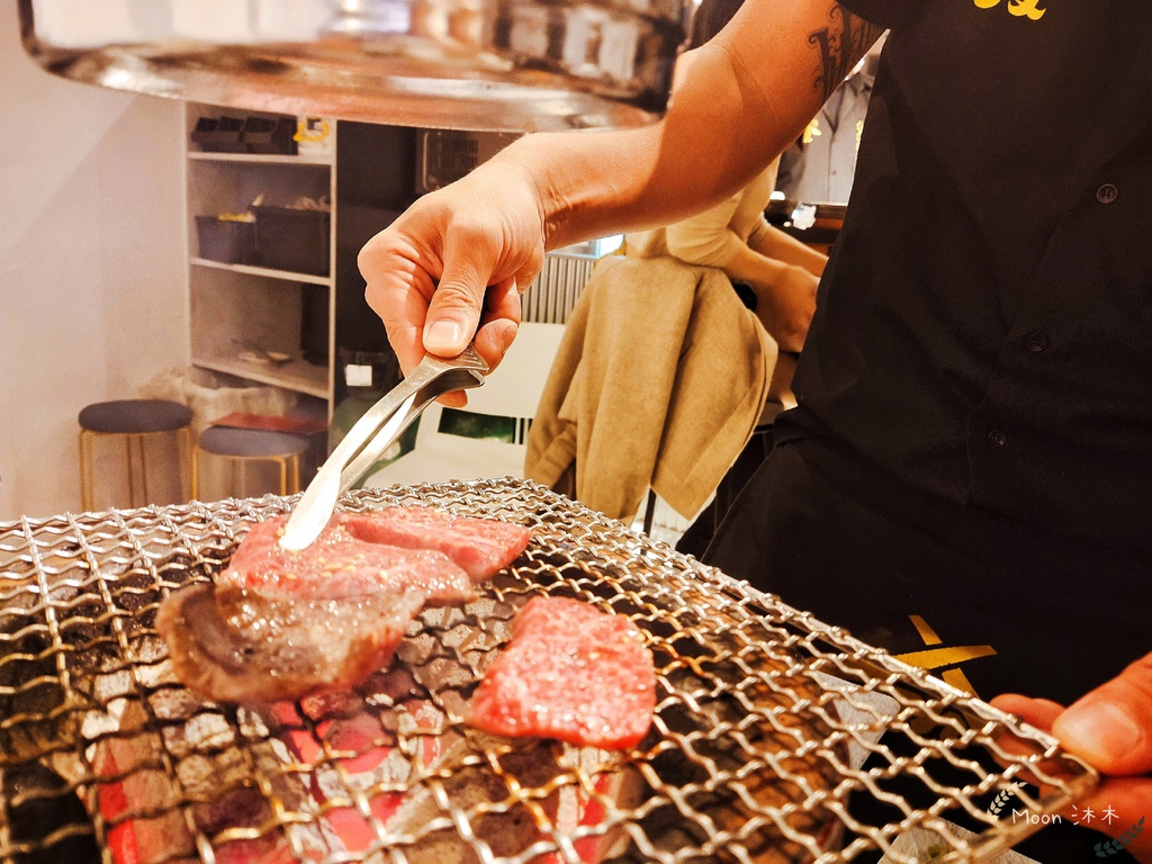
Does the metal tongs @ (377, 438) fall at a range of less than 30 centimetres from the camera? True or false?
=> false
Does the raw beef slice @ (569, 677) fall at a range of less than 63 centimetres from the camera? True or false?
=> true
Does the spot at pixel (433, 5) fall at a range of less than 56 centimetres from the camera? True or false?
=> true
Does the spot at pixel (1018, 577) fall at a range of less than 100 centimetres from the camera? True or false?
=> true
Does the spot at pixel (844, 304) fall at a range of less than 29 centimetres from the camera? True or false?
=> false
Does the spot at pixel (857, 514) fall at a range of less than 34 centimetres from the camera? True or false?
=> false
